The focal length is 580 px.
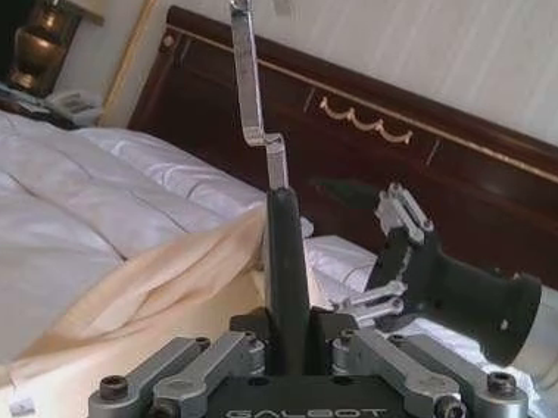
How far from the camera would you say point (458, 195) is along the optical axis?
1.822 meters

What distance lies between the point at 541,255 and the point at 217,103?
1.261 m

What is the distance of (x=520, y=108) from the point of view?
1807 millimetres

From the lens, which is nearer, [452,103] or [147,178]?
[147,178]

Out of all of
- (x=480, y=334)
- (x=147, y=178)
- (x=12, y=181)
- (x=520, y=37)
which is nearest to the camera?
(x=480, y=334)

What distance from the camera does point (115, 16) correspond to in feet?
8.521

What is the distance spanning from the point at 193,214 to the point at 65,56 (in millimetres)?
1806

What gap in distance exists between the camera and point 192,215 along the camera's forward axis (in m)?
1.285

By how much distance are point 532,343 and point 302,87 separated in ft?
5.828

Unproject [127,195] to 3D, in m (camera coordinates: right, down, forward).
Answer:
(-0.328, -0.030, 1.241)

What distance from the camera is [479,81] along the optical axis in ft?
6.120

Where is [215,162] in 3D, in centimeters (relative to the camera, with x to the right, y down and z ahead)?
(-24.6, -18.0, 223.6)

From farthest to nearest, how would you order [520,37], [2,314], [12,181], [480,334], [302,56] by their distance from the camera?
[302,56]
[520,37]
[12,181]
[2,314]
[480,334]

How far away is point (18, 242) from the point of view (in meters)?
0.881

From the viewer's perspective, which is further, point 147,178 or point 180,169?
point 180,169

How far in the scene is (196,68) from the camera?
2308mm

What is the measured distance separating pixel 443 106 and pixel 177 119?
105.2cm

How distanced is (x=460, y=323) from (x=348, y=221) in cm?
157.0

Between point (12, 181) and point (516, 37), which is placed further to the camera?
point (516, 37)

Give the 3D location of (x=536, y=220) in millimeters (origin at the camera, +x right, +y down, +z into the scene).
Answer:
(750, 32, 1717)

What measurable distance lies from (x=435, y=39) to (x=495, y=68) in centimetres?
22.4

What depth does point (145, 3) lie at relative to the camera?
8.251 ft

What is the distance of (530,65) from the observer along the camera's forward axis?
180.3 centimetres
